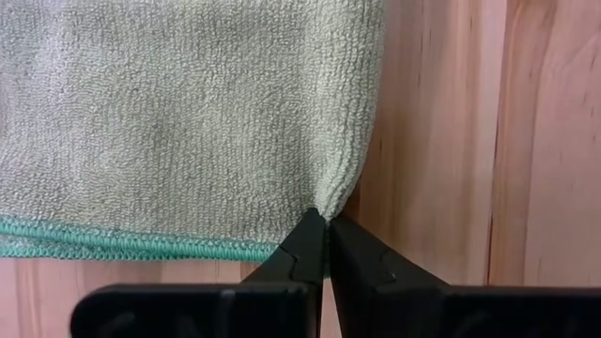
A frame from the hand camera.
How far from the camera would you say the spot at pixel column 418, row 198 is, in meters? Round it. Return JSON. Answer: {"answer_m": 0.11}
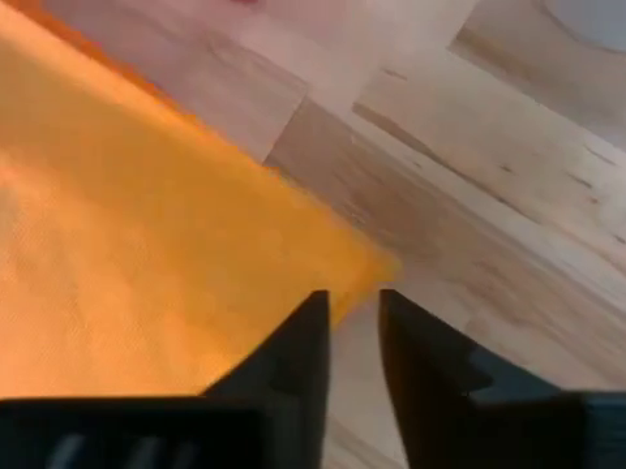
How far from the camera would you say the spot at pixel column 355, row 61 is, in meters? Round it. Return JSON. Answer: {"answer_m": 0.20}
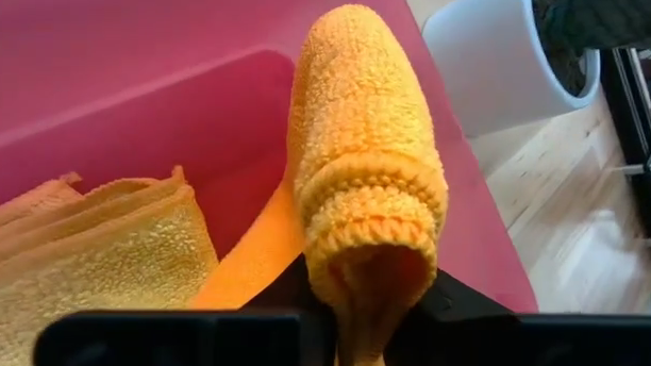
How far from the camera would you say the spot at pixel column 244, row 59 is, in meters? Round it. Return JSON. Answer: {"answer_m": 0.17}
